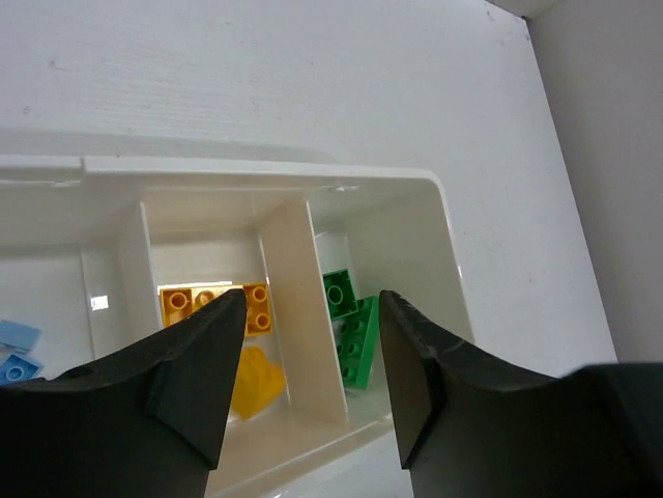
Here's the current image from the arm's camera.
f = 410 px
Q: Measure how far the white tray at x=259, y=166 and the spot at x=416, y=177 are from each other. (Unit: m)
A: Roughly 0.105m
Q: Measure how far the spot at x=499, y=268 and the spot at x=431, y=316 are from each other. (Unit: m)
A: Roughly 0.212m
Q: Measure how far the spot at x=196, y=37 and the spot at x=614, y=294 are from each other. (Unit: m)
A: Roughly 0.639m
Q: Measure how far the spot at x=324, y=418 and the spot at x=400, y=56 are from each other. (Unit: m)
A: Roughly 0.359m
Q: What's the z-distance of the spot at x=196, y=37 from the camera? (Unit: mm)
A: Roughly 284mm
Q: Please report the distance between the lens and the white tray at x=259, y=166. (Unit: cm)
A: Roughly 18.5cm
